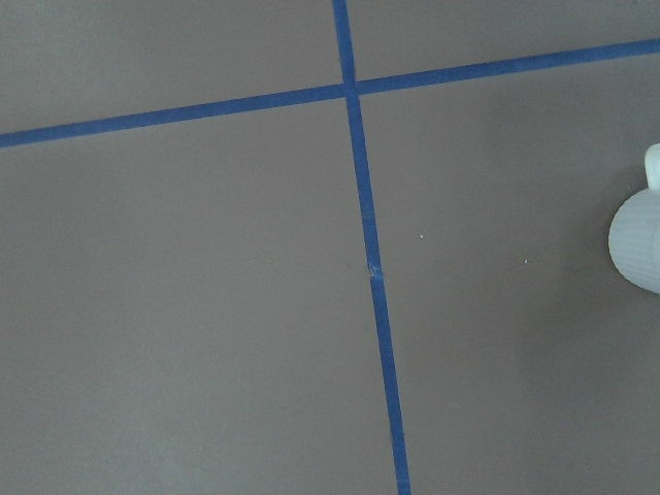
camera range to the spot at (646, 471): 369mm
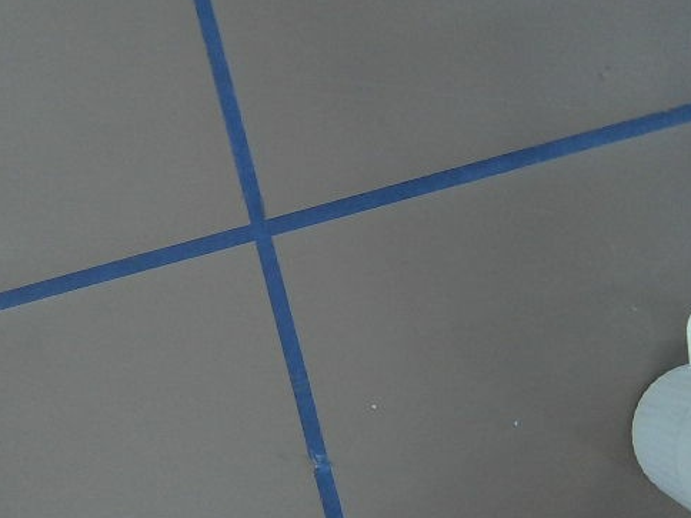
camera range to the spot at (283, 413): 372mm
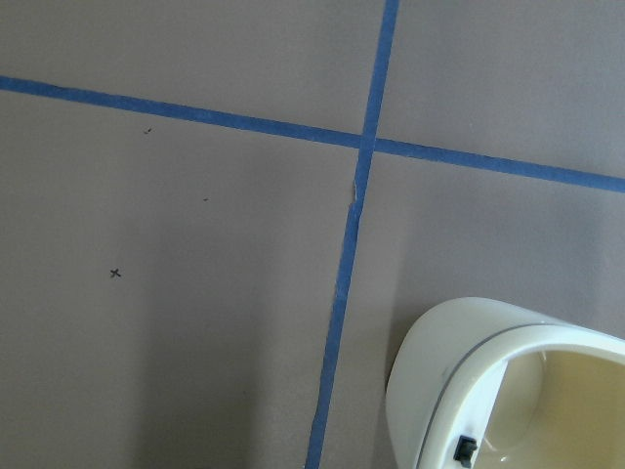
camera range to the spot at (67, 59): 330mm
